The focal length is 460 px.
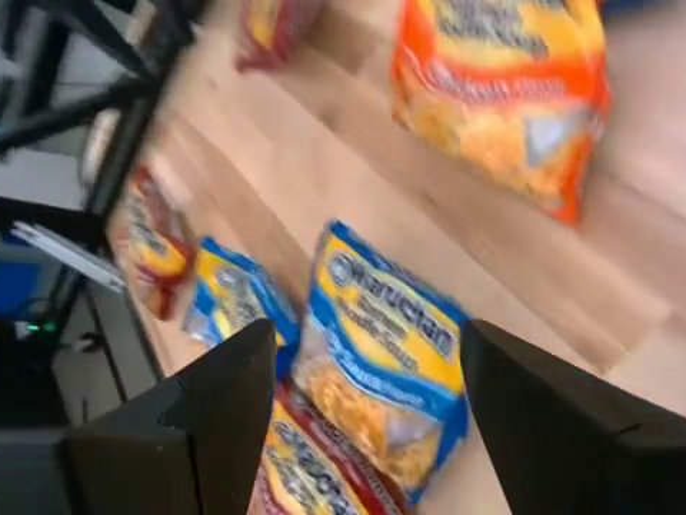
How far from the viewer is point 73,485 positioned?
0.03m

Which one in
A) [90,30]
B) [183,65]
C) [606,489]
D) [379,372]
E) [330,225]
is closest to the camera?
[606,489]

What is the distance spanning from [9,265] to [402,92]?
2412 millimetres

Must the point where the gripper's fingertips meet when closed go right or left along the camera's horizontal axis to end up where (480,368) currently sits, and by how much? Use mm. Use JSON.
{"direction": "right", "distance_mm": 21}

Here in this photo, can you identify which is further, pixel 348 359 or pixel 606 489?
pixel 348 359

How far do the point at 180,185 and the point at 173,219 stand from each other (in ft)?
0.17

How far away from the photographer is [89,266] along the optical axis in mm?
591

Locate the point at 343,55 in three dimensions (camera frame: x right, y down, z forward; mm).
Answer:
(0, -162, 372)

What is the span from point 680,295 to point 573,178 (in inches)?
2.77

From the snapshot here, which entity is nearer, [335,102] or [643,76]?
[643,76]

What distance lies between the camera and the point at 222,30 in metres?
0.50

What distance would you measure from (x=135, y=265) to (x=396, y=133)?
30.4 centimetres

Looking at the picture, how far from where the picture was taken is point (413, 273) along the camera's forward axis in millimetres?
305

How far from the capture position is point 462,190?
0.949 feet

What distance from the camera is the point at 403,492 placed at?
0.27m

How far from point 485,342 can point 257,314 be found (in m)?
0.26

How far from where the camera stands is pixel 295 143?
40.0 centimetres

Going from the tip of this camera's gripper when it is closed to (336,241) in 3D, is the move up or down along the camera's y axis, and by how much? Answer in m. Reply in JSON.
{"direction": "up", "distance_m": 0.030}

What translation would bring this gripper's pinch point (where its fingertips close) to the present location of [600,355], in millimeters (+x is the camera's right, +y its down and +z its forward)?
(119, 28, 120)

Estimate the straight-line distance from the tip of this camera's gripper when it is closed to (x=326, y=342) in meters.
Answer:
0.19

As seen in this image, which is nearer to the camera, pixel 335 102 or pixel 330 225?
pixel 330 225

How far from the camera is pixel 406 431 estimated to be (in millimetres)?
253

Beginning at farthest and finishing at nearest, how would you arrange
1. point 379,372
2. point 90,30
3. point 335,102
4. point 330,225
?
point 335,102
point 330,225
point 379,372
point 90,30

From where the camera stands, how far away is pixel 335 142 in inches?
14.48

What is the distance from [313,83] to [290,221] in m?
0.12

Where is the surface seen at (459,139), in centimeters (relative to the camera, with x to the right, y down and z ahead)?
(6.4, -6.5, 25.9)

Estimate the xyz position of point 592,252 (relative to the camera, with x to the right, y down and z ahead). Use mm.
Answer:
(125, -3, 237)
